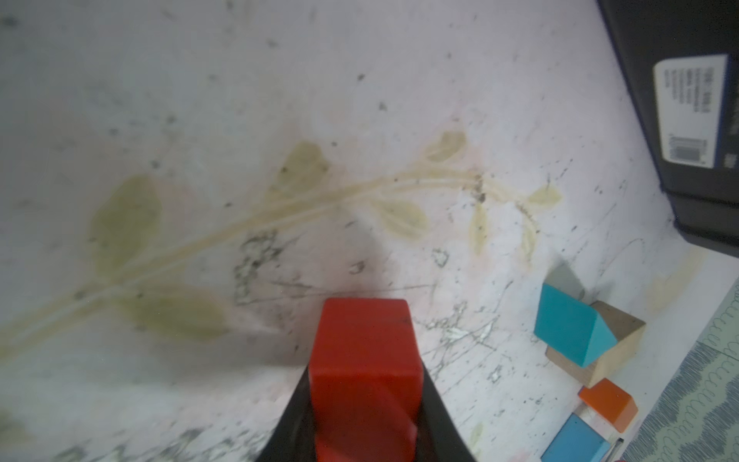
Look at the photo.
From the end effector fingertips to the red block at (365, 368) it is 3.3 cm.
